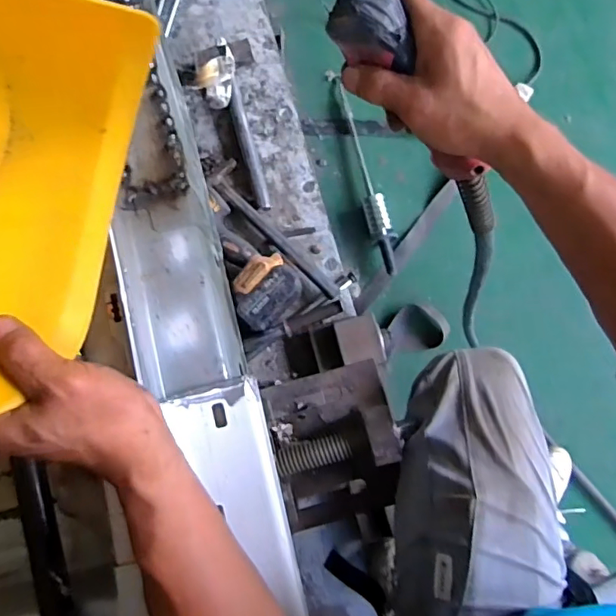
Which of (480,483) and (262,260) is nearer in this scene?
(480,483)

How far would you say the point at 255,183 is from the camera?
0.932 meters

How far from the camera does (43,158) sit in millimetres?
333

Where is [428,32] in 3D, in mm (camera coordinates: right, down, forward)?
(77, -177, 340)

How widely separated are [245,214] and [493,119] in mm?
632

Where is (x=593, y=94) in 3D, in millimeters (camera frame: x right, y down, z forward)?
(810, -604, 1503)

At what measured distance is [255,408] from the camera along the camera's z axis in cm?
43.8

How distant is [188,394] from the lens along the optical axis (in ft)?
1.429

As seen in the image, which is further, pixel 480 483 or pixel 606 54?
pixel 606 54

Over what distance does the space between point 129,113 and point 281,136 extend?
67.2 cm

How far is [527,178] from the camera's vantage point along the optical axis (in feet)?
1.146

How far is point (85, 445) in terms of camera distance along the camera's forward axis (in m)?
0.301

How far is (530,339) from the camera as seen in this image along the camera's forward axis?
54.32 inches

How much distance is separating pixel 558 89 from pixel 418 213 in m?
0.532

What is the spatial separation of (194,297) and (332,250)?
0.497 meters

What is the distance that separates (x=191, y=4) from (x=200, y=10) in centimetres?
2.4

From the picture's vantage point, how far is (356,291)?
142.8cm

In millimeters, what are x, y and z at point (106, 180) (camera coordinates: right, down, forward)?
(-133, -84, 348)

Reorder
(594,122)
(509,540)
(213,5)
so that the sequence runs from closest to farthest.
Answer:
(509,540) → (213,5) → (594,122)

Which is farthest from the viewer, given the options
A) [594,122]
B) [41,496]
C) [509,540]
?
[594,122]

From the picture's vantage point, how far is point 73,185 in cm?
34.3

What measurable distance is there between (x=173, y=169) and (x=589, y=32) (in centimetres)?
156.3

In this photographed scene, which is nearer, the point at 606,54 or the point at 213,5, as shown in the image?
the point at 213,5
